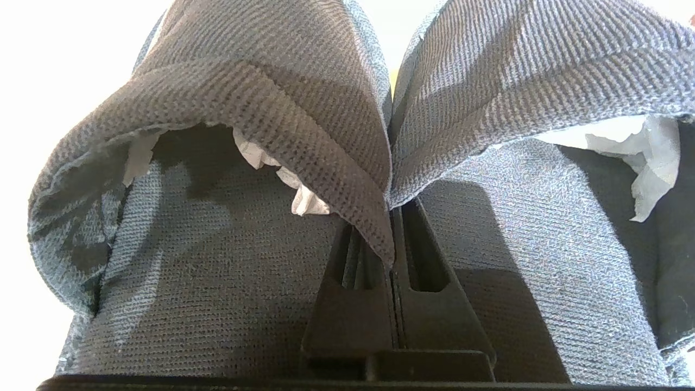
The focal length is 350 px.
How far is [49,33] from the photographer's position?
39.2 centimetres

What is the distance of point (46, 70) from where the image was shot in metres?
0.409

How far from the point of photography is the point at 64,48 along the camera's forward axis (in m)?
0.399

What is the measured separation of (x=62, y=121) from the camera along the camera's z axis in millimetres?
435
